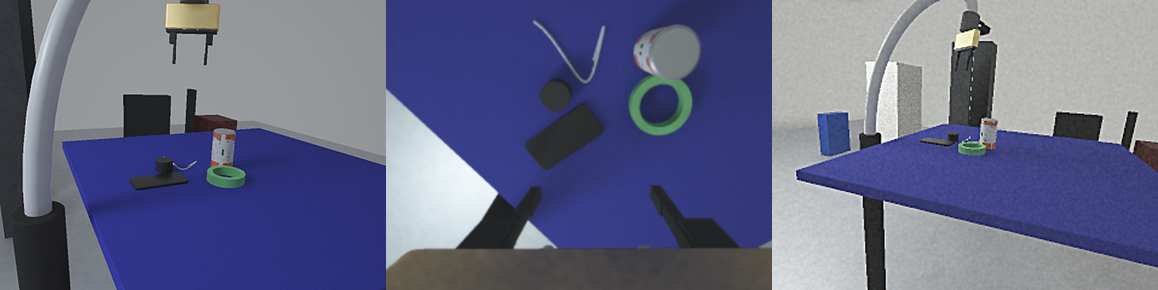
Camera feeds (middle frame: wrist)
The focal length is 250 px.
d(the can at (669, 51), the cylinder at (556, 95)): 19.0 cm
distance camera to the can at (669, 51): 30.8 cm
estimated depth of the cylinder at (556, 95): 42.1 cm
